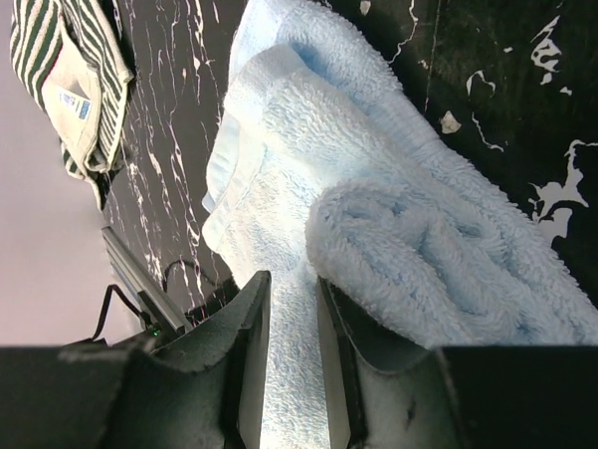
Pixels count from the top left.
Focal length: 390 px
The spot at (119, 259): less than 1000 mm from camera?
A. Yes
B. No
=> A. Yes
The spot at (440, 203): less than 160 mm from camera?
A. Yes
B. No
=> A. Yes
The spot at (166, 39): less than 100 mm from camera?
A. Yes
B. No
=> B. No
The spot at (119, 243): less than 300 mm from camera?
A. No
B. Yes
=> A. No
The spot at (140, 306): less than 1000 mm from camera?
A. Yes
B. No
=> A. Yes
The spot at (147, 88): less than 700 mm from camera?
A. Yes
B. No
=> A. Yes
